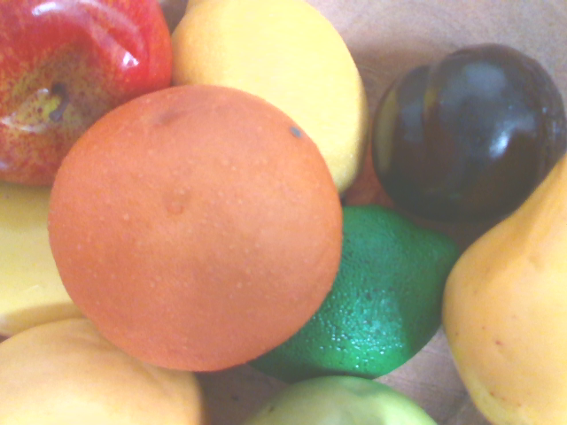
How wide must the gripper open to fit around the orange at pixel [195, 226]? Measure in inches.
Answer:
2.6 in
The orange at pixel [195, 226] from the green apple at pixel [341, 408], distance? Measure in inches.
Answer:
2.8 in
